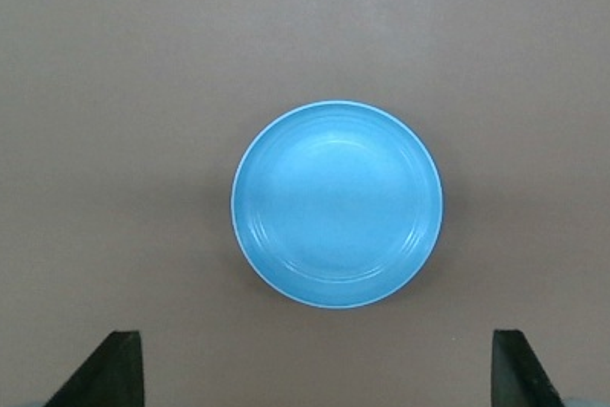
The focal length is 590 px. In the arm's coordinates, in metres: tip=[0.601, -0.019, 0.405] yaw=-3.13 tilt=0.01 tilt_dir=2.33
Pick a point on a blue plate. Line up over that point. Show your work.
Blue plate: pixel (337, 187)
Spot straight below the gripper: (342, 142)
Offset right in the image ~ -0.007 m
Offset up in the image ~ -0.044 m
Image right, in the arm's axes = (cos(yaw), sin(yaw)) = (cos(-3.13), sin(-3.13)) = (-1.000, -0.012)
Image up, in the arm's axes = (-sin(yaw), cos(yaw)) = (0.012, -1.000)
Move = offset right * image right + offset up * image up = -0.007 * (-1.000, -0.012) + (-0.044) * (0.012, -1.000) = (0.006, 0.044) m
Target = tip + move = (0.601, -0.019) + (0.006, 0.044) = (0.607, 0.025) m
Distance to move = sqrt(0.006**2 + 0.044**2) = 0.044 m
Lined up to begin with (within 0.02 m)? 0.044 >= 0.02, so no
